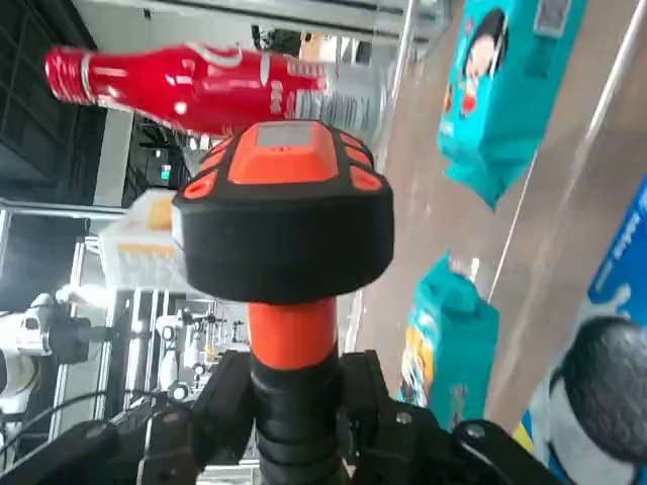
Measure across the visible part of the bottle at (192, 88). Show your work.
Real size ≈ 18.6 cm
Edges: (47, 75), (383, 105)
Size in the image = √((383 - 47)² + (105 - 75)²) = 337 px
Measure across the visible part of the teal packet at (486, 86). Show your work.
Real size ≈ 5.1 cm
Edges: (449, 74), (552, 108)
Size in the image = √((552 - 449)² + (108 - 74)²) = 108 px
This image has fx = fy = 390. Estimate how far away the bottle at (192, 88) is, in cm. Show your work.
Distance from the camera = focal length × real size / size in the image = 390 × 18.6 / 337 = 21.5 cm
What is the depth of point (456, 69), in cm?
19.1
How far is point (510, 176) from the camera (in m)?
0.179
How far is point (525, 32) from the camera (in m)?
0.154
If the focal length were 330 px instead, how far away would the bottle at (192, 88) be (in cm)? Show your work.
Distance from the camera = focal length × real size / size in the image = 330 × 18.6 / 337 = 18.2 cm
